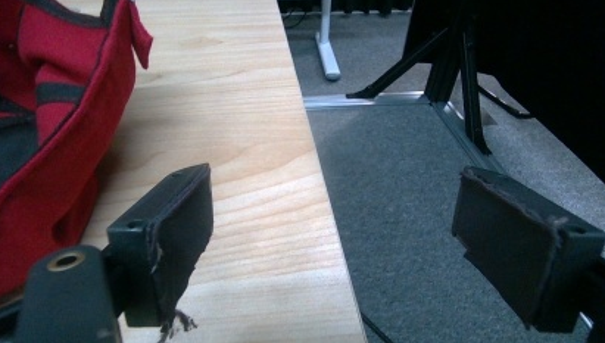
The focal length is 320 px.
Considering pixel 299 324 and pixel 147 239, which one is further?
pixel 299 324

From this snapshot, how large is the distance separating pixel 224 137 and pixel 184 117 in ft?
0.123

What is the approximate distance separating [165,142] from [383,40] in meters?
1.873

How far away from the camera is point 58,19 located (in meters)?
0.169

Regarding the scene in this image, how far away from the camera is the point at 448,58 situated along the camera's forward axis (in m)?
1.200

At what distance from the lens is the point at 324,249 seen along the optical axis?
0.143 metres

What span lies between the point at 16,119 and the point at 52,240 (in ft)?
0.395

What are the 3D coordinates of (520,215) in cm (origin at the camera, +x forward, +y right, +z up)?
(7.1, 4.8, -1.0)

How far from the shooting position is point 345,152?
44.13 inches

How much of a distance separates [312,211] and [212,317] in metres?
0.065

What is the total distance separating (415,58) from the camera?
122.8cm

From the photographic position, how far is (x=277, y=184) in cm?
17.0

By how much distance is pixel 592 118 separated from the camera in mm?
834

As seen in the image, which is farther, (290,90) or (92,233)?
(290,90)

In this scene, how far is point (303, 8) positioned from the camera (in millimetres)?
2040

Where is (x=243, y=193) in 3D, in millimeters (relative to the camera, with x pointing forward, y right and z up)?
(165, -30, -11)

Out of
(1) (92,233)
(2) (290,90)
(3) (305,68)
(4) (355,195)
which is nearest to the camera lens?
(1) (92,233)

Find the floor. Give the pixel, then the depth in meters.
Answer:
(402, 199), 0.970 meters
